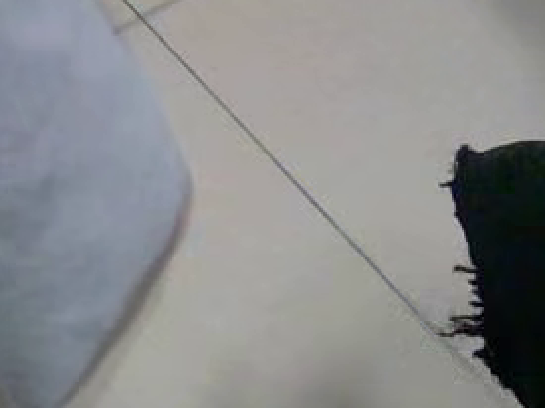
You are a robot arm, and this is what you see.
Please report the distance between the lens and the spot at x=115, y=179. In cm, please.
56.1
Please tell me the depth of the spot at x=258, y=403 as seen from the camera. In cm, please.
65.6
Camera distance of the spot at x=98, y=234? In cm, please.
55.4
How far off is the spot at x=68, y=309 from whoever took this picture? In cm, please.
55.2
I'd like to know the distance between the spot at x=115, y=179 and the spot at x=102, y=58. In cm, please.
8.5
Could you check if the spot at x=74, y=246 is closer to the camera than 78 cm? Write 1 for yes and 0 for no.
1
